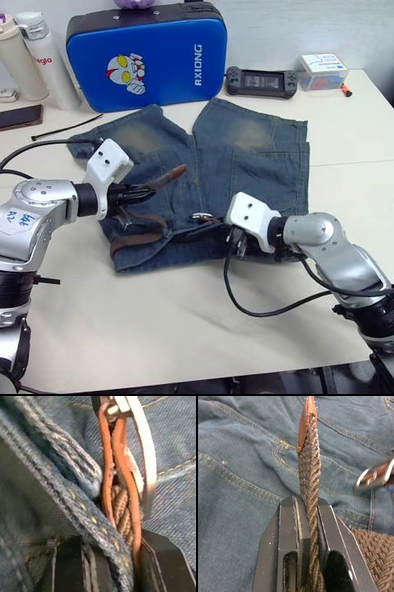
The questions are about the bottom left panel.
[request] At what distance from the camera does the surface at (x=27, y=566) appear?
[1] 4.5 centimeters [2] 9.2 centimeters
[reply] [2] 9.2 centimeters
[request] From the camera, how far is the surface at (x=49, y=585)?
[1] 6.5 centimeters [2] 3.2 centimeters
[reply] [1] 6.5 centimeters
[request] Is it the case that the surface at (x=191, y=554) lies farther from the camera than the surface at (x=65, y=554)?
[1] Yes [2] No
[reply] [1] Yes
[request] Taking depth into account, what's the distance between the surface at (x=27, y=566) and the surface at (x=0, y=485)?
[1] 2.4 centimeters [2] 4.0 centimeters
[reply] [1] 2.4 centimeters
[request] At what distance from the camera does the surface at (x=0, y=485) appear?
[1] 9.8 centimeters [2] 4.5 centimeters
[reply] [1] 9.8 centimeters
[request] How far away does the surface at (x=15, y=518) sit from the point where this was shot?
[1] 18.8 centimeters [2] 9.5 centimeters
[reply] [2] 9.5 centimeters
